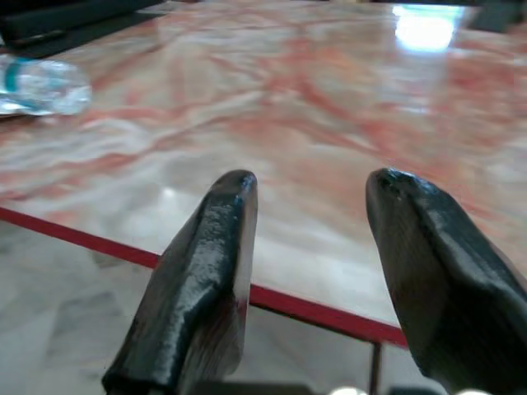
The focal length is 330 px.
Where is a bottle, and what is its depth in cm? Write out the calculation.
Pixel: (38, 85)
Opposite edges: (46, 60), (46, 114)
Size in the image = 114 - 60 = 54 px
Physical size ~ 5.4 cm
Depth = focal length * physical size / size in the image = 330 * 5.4 / 54 = 33.0 cm
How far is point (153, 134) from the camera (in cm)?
31.9
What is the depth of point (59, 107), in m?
0.346
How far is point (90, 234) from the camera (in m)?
0.220
